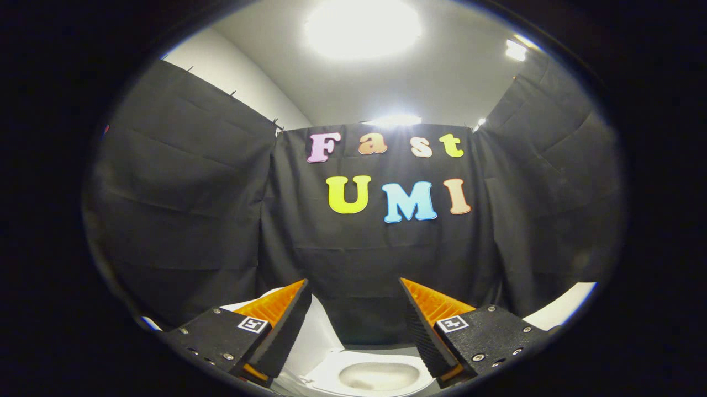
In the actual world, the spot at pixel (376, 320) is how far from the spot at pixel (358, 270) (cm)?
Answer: 40.3 cm
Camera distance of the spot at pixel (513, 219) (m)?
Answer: 0.795 m
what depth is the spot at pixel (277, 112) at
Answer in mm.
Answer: 2094 mm
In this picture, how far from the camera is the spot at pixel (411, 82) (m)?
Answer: 1.904 m
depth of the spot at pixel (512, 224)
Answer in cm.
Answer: 79.2 cm
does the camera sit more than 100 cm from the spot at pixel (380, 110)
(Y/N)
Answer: Y
